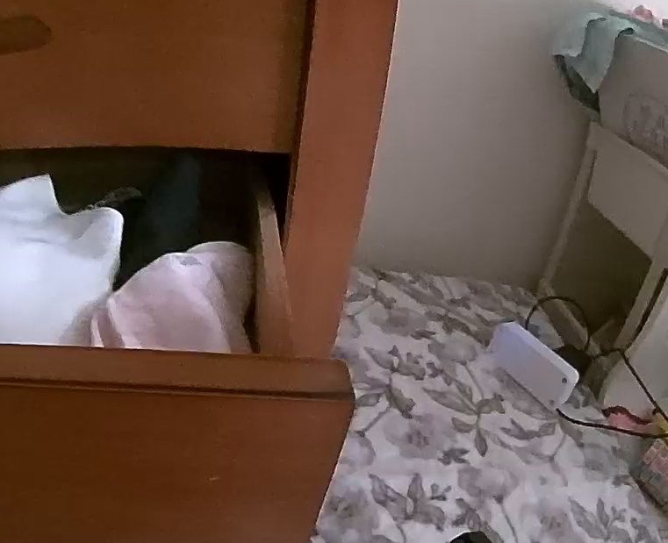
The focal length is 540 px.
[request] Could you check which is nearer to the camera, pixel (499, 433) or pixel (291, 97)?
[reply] pixel (291, 97)
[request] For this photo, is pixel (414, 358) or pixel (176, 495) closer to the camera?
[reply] pixel (176, 495)
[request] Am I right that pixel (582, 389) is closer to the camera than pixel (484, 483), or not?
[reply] no
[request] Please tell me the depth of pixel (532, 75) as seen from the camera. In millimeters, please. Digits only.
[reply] 671
